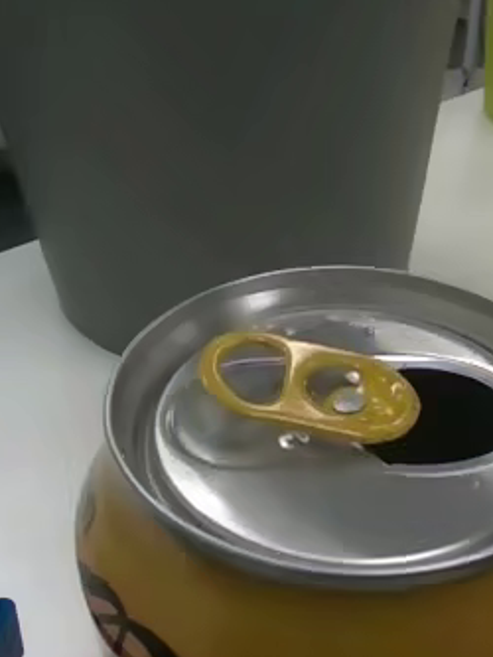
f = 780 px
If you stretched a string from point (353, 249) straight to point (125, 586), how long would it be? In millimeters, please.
Approximately 224 mm.
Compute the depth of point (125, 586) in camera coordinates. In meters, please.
Approximately 0.080 m.
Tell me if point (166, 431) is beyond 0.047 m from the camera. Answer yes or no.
Yes.
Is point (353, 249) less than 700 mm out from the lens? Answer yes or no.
Yes.
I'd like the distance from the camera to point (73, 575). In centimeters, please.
Approximately 22.5 cm.
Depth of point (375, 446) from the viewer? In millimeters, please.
Approximately 84 mm.
